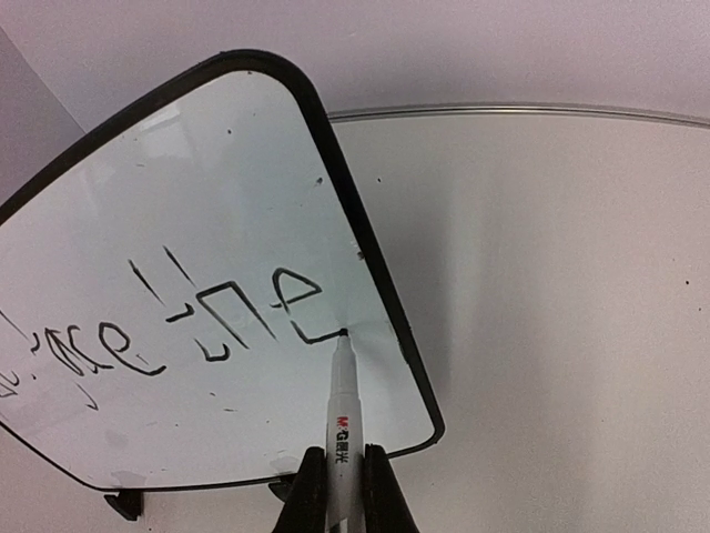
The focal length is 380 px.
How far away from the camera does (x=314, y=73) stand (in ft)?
1.455

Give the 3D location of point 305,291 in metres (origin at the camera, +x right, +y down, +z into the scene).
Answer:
(-0.014, 0.008, 0.127)

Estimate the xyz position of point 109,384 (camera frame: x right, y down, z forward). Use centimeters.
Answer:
(-11.5, 5.6, 15.4)

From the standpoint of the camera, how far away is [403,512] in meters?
0.064

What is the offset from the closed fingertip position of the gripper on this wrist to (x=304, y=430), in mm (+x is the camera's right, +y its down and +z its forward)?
(-24, 30, 86)

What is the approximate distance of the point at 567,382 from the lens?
208 millimetres

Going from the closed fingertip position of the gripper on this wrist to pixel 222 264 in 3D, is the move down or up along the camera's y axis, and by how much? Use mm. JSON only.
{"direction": "up", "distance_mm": 52}

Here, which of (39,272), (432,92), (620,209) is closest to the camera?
(39,272)

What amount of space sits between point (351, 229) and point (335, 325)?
0.040 meters

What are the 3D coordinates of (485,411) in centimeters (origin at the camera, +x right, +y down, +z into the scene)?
(8.6, 9.0, 21.8)

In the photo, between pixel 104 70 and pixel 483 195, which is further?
pixel 104 70

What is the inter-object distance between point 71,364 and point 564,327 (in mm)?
290

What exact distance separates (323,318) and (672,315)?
0.248m

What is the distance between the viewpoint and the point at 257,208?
0.107 m

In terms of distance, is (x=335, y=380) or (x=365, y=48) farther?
(x=365, y=48)

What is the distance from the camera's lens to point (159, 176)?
9.8 centimetres

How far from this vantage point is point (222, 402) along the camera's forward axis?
0.163 metres

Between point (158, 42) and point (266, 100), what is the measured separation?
19.87 inches

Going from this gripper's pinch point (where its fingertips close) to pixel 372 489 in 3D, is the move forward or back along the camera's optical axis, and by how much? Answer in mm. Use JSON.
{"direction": "back", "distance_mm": 22}

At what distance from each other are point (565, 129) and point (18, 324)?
448 mm

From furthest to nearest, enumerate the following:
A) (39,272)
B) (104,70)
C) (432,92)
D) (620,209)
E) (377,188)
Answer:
(104,70), (432,92), (377,188), (620,209), (39,272)

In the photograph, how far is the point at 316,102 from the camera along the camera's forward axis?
0.299 ft

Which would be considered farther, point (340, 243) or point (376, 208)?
point (376, 208)

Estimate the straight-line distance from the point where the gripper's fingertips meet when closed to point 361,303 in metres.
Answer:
0.054

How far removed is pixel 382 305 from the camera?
0.133 m

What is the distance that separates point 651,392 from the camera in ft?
0.599

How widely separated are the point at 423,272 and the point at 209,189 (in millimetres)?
211
